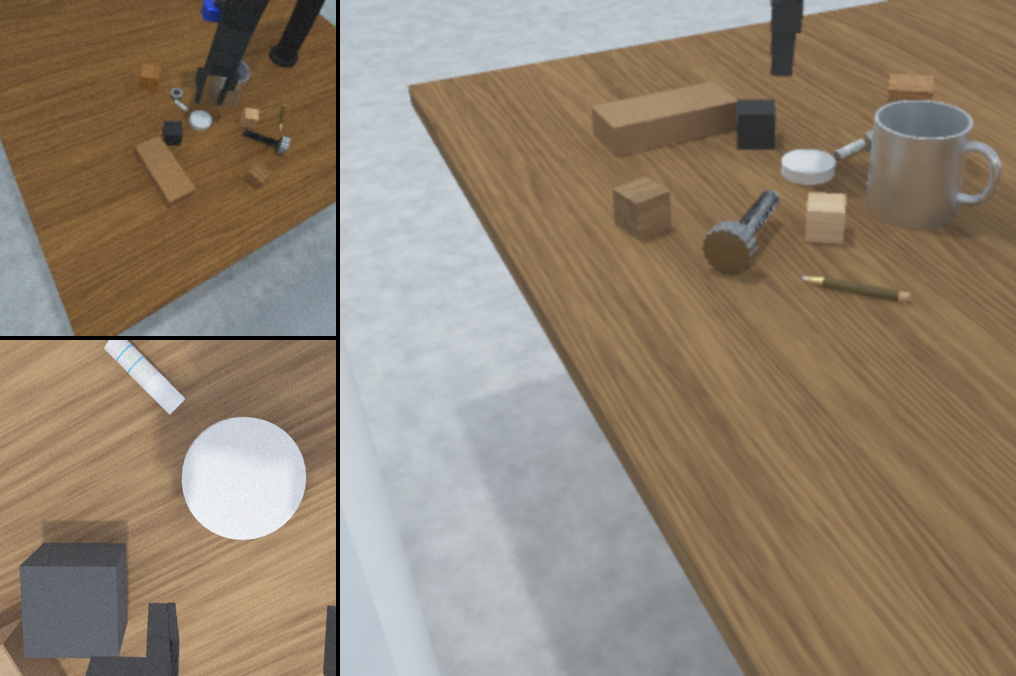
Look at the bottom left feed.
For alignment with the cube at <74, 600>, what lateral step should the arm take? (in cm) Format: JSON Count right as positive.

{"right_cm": -6.4}

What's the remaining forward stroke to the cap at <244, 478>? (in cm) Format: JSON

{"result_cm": 10.2}

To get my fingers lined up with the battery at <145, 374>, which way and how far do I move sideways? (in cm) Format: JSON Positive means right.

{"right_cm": -3.3}

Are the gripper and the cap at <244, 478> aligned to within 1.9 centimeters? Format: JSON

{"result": false}

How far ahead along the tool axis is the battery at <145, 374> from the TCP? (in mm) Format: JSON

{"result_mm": 105}

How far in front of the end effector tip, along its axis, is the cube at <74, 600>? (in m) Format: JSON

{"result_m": 0.078}

